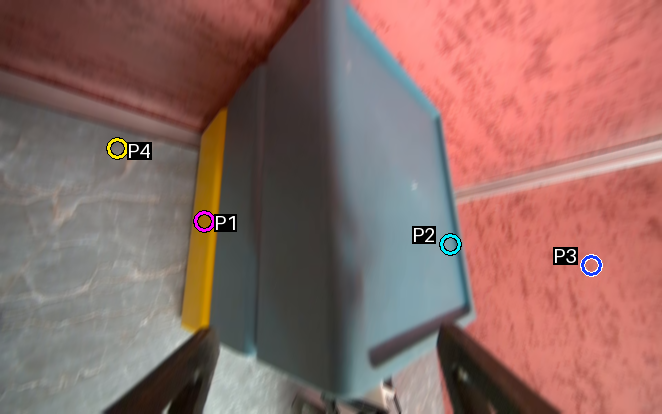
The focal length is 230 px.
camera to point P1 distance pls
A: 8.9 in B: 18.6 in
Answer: A: 8.9 in
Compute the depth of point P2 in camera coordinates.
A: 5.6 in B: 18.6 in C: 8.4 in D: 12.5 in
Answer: C: 8.4 in
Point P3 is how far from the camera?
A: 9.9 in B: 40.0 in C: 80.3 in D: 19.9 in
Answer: D: 19.9 in
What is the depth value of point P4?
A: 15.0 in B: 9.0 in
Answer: B: 9.0 in
